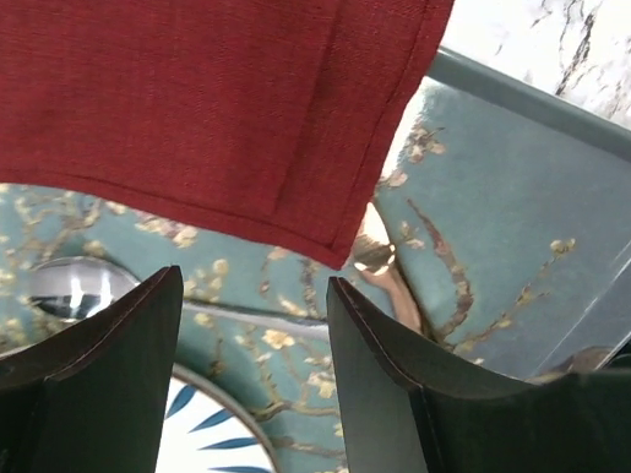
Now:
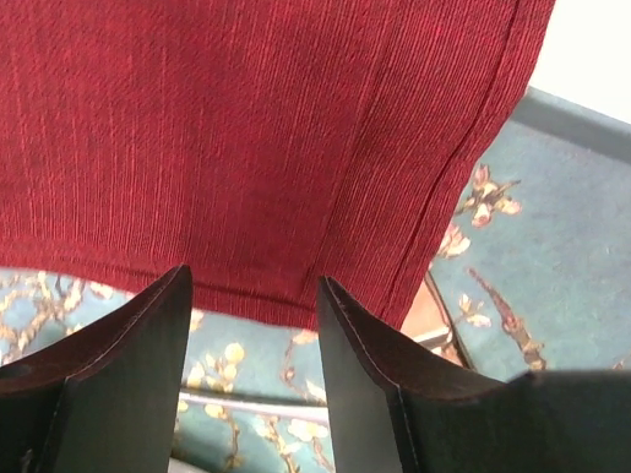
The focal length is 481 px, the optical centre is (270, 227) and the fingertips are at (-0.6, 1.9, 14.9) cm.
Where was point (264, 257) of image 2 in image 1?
[248, 179]
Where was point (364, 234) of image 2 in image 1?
[324, 163]
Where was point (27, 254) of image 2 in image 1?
[61, 173]
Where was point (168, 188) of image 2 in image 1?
[176, 119]
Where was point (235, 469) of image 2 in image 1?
[218, 376]
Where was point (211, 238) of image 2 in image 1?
[207, 162]
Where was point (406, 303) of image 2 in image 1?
[356, 222]
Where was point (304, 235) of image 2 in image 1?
[278, 160]
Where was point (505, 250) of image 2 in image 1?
[434, 185]
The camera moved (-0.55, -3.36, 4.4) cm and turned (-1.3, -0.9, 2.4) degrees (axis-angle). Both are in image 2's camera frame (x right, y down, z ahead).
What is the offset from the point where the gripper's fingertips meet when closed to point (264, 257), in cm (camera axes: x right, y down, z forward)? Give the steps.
In image 1: (248, 179)
Lens distortion: small
Corrected for the turn = (248, 179) rotated by (1.3, 0.9, -2.4) degrees = (253, 169)
Disparity in y = 169 - 257 = -88 px
Pixels from centre = 169 - 227 = -58 px
Depth = (focal length × move down - pixels from centre × move ahead) / disparity = (481 × (-3.36) - (-58) × 4.4) / (-88) = (-1616.16 - (-255.2)) / (-88) = -1360.96 / (-88) = 15.5 cm
Right of the camera = (x - centre x) × depth / focal length = (264 - 270) × 15.5 / 481 = -0.2 cm
Down from the camera = (y - centre y) × depth / focal length = (257 - 227) × 15.5 / 481 = 1.0 cm
From the fingertips = (right, down, depth) - fingertips = (-0.2, 1.0, 15.5) - (-0.6, 1.9, 14.9) = (0.4, -0.9, 0.6) cm
Between the fingers? maybe
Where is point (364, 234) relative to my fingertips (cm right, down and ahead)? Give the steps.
In image 1: (324, 163)
Lens distortion: small
Corrected for the turn = (324, 163) rotated by (1.3, 0.9, -2.4) degrees = (329, 149)
Disparity in y = 149 - 234 = -85 px
Pixels from centre = 149 - 227 = -78 px
Depth = (focal length × move down - pixels from centre × move ahead) / disparity = (481 × (-3.36) - (-78) × 4.4) / (-85) = (-1616.16 - (-343.2)) / (-85) = -1272.96 / (-85) = 15.0 cm
Right of the camera = (x - centre x) × depth / focal length = (364 - 270) × 15.0 / 481 = 2.9 cm
Down from the camera = (y - centre y) × depth / focal length = (234 - 227) × 15.0 / 481 = 0.2 cm
From the fingertips = (right, down, depth) - fingertips = (2.9, 0.2, 15.0) - (-0.6, 1.9, 14.9) = (3.5, -1.7, 0.1) cm
Between the fingers? maybe
